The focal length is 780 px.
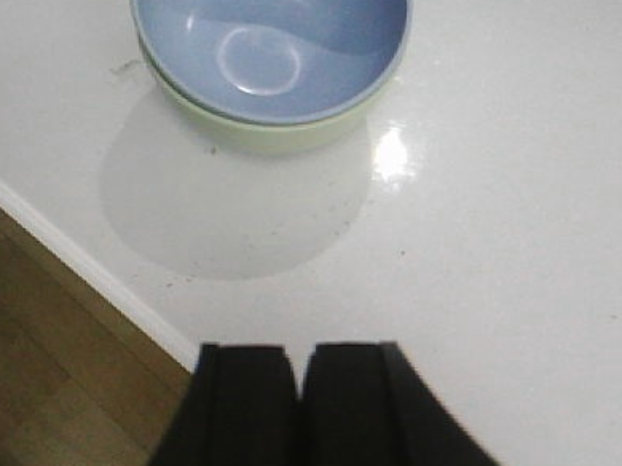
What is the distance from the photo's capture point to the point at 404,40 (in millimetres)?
372

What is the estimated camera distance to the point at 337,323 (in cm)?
37.7

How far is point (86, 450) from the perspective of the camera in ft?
3.491

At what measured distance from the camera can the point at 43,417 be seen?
42.48 inches

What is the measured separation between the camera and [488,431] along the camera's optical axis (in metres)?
0.359

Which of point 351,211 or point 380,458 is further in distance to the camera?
point 351,211

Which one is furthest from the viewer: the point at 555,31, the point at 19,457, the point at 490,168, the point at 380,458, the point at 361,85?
the point at 19,457

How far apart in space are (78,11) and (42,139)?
9.0cm

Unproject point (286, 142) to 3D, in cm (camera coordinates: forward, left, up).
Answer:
(36.9, 1.2, 4.3)

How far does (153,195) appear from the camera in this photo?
400mm

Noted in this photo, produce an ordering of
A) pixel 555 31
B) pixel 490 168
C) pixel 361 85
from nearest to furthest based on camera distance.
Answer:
pixel 361 85 → pixel 490 168 → pixel 555 31

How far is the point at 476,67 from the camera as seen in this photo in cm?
45.2

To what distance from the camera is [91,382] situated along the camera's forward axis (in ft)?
3.625

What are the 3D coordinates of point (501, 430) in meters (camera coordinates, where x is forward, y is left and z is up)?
(0.360, -0.085, -0.087)

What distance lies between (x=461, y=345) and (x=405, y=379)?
0.926ft

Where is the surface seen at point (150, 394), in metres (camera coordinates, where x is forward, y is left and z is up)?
(1.103, 0.223, -0.225)

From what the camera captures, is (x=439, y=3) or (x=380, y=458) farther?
(x=439, y=3)

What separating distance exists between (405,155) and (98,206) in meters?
0.164

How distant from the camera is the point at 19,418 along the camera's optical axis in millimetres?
1076

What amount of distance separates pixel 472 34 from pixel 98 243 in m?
0.247

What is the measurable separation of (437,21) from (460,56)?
28 mm

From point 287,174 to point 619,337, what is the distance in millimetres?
179

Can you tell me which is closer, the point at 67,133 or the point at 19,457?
the point at 67,133
